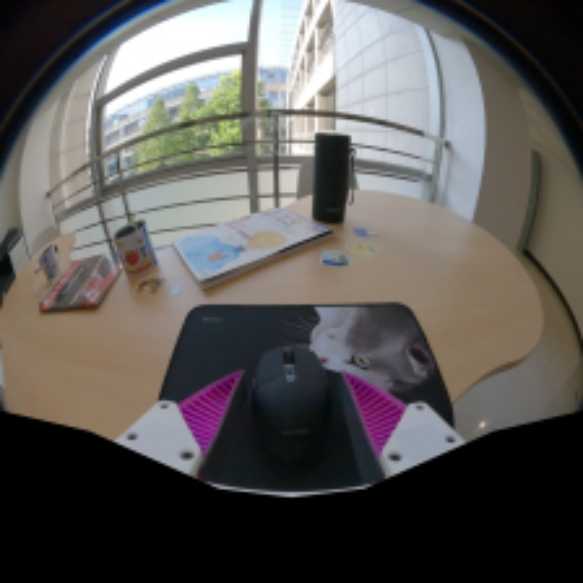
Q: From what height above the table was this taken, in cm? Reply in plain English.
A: The camera is 19.7 cm above the table.
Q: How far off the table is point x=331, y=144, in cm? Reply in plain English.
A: Measured up from the table, point x=331, y=144 is at 18.5 cm.
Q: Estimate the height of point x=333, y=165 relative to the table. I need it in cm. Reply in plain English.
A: Point x=333, y=165 is 13.8 cm above the table.
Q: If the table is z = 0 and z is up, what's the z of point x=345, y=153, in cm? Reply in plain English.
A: Relative to the table, the height of point x=345, y=153 is 16.7 cm.
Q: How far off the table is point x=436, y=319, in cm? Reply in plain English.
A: Relative to the table, the height of point x=436, y=319 is 0.0 cm.
